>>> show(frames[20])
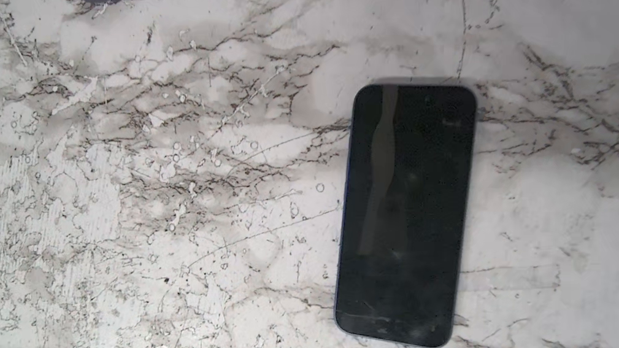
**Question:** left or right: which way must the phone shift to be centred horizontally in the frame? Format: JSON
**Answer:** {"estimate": "left"}

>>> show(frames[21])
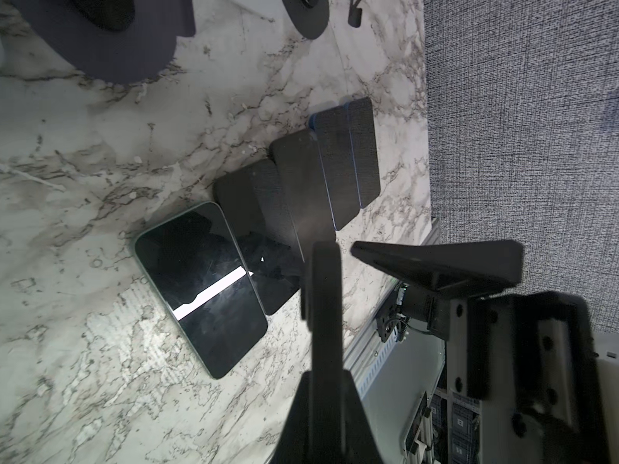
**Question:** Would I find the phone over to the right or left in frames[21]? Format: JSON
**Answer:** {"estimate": "left"}

